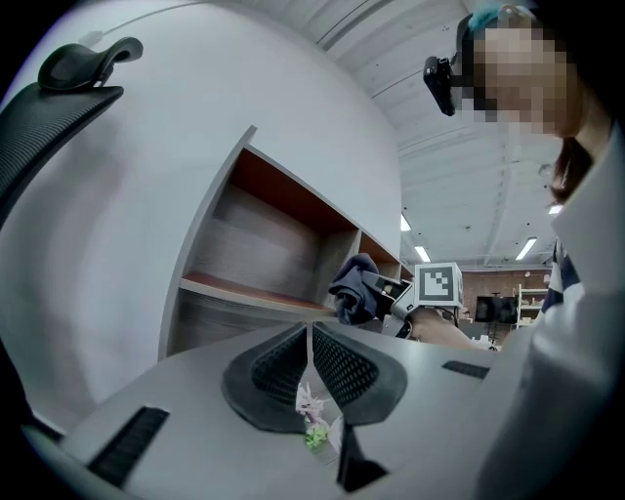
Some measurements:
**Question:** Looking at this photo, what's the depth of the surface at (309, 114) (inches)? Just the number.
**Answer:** 18.0

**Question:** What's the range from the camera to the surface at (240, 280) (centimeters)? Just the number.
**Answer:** 30.8

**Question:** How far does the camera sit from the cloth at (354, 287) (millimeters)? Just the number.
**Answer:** 285

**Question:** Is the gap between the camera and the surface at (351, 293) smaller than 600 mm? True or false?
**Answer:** True.

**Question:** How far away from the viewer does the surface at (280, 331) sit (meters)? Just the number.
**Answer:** 0.088

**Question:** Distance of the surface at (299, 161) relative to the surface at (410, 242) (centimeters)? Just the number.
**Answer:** 392.2

